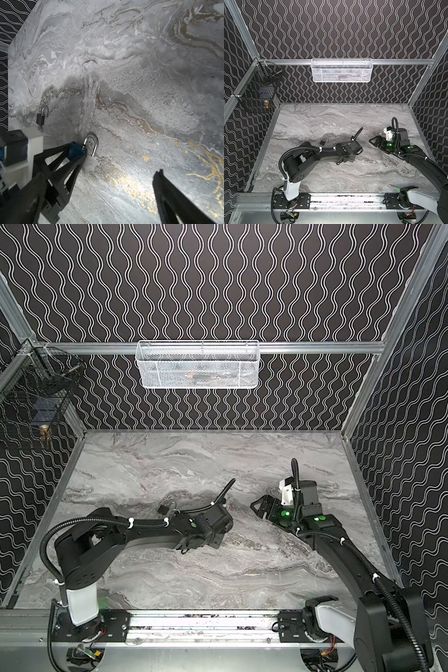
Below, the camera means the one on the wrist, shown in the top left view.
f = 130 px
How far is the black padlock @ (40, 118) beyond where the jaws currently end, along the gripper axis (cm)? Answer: 27.1 cm forward.
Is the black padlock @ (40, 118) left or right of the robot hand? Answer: Left, as far as I can tell.
